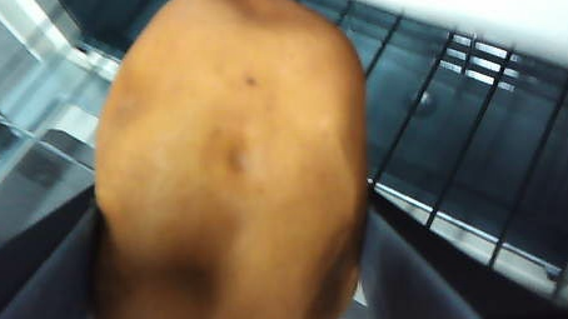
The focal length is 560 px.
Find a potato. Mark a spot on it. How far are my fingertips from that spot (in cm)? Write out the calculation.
Where the fingertips would meet: pixel (235, 196), depth ≈ 13.4 cm
Potato: pixel (230, 140), depth ≈ 9.9 cm
Ahead = object depth - fingertip depth = 9.9 - 13.4 = -3.5 cm
Right of the fingertips ≈ -0.1 cm
Down from the fingertips ≈ -1.7 cm
Total distance = √(ahead² + right² + down²) = √((-3.5)² + (-0.1)² + (-1.7)²) = 3.9 cm
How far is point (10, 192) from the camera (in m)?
0.322
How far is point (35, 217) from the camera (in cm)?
31.2
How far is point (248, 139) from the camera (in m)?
0.100
